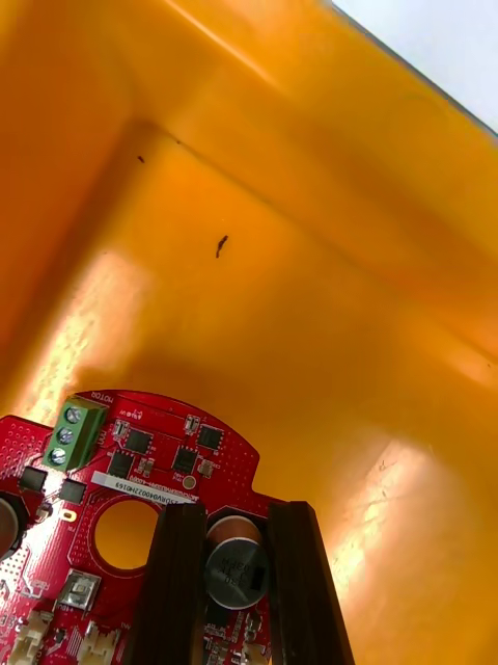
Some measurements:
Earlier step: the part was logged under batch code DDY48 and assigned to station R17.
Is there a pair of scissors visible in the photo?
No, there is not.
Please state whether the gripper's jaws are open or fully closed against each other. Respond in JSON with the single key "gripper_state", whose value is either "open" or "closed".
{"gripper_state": "open"}
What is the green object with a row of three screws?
It is a screw terminal block.
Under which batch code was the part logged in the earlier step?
Batch code DDY48.
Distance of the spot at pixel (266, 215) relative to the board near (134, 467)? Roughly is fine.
3 in
